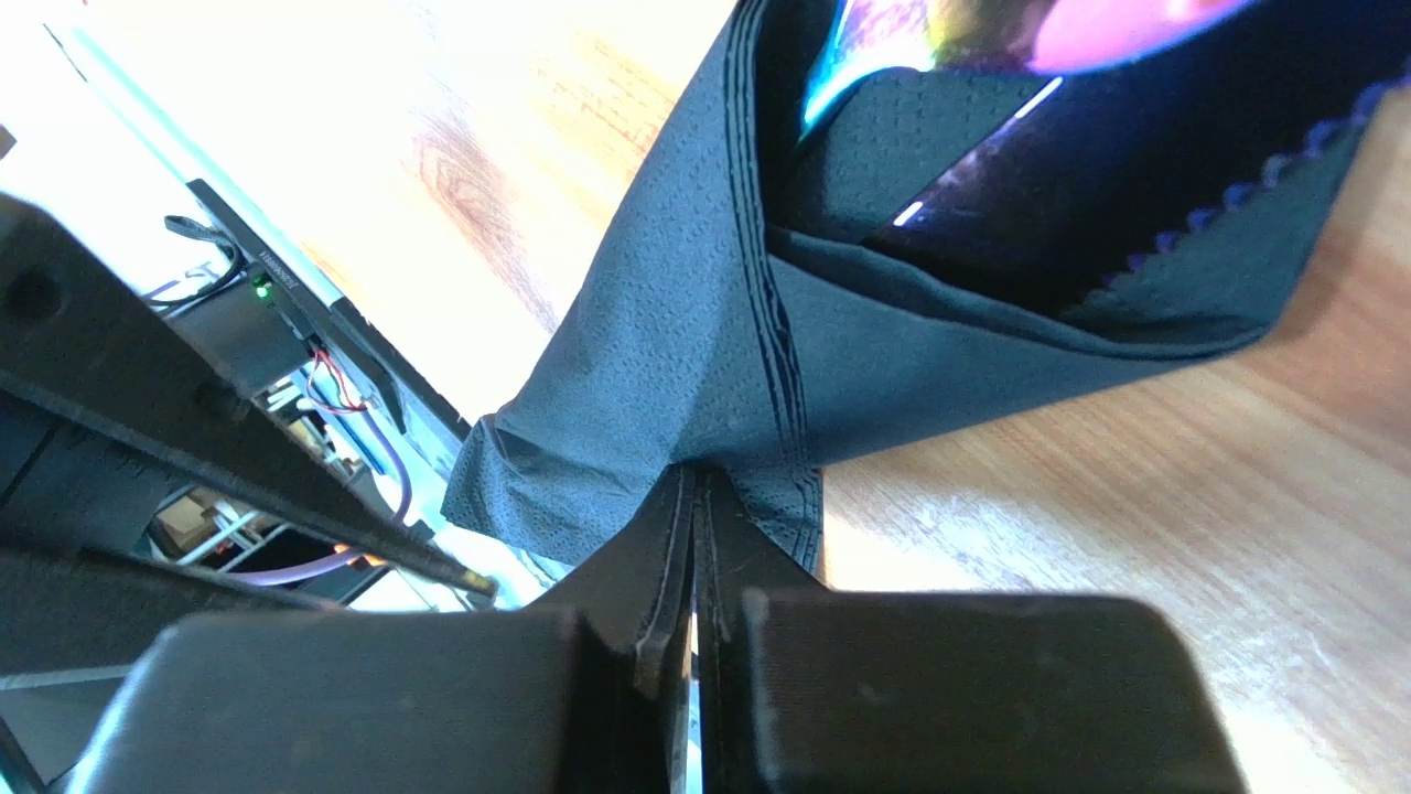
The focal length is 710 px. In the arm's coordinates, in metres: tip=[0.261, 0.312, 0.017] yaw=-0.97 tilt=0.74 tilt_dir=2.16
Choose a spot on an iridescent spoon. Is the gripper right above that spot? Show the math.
Iridescent spoon: at (1031, 36)
Spot straight below the gripper: (719, 452)
Offset right in the image ≈ 0.037 m
Offset up in the image ≈ 0.098 m
Image right, in the arm's axes = (cos(yaw), sin(yaw)) = (cos(-0.97), sin(-0.97)) = (0.565, -0.825)
Image up, in the arm's axes = (-sin(yaw), cos(yaw)) = (0.825, 0.565)
Move = offset right × image right + offset up × image up = 0.037 × (0.565, -0.825) + 0.098 × (0.825, 0.565) = (0.102, 0.025) m
Goal = tip + move = (0.261, 0.312) + (0.102, 0.025) = (0.363, 0.337) m
Length of the move = √(0.102² + 0.025²) = 0.105 m
Lined up (within 0.02 m)? 0.105 ≥ 0.02, so no
